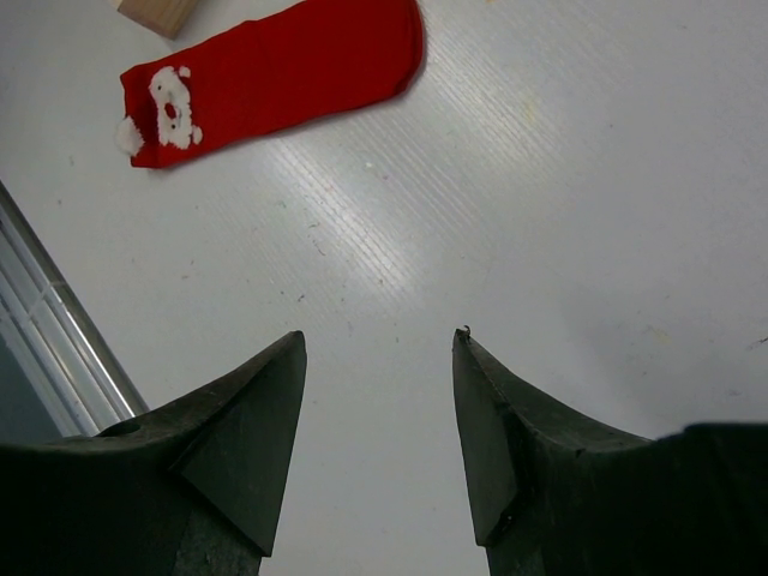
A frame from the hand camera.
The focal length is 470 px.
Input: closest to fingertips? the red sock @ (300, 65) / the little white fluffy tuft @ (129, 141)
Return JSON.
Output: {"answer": "red sock"}
